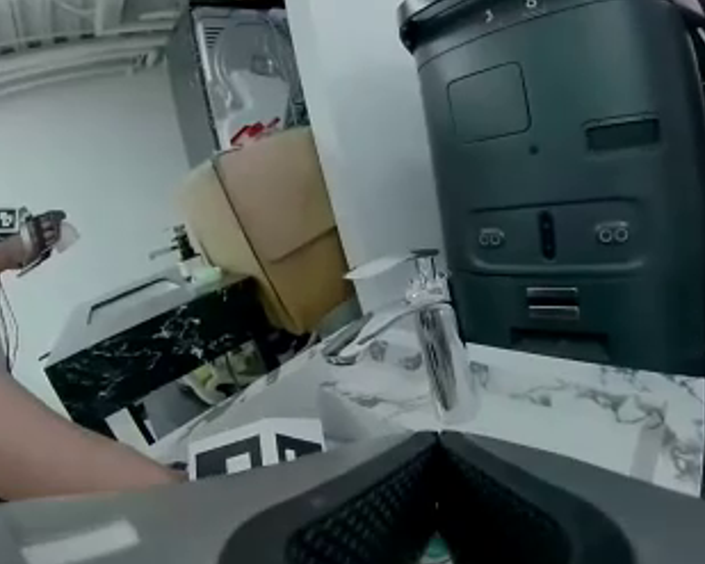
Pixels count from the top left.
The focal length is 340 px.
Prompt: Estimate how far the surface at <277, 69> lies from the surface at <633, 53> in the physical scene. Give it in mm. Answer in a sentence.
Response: Going straight from the surface at <633, 53> to the surface at <277, 69> covers 1594 millimetres.

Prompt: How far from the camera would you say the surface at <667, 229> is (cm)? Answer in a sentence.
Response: The z-distance from the camera to the surface at <667, 229> is 39 centimetres.

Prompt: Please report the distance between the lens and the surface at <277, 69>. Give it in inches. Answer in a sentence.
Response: The surface at <277, 69> lies at roughly 61 inches from the camera.

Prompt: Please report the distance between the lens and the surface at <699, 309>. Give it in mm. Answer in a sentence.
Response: The surface at <699, 309> is at a depth of 402 millimetres.

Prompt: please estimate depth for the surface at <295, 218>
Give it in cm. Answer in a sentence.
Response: The surface at <295, 218> has a depth from the camera of 82 centimetres.

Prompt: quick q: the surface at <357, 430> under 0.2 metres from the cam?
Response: No.

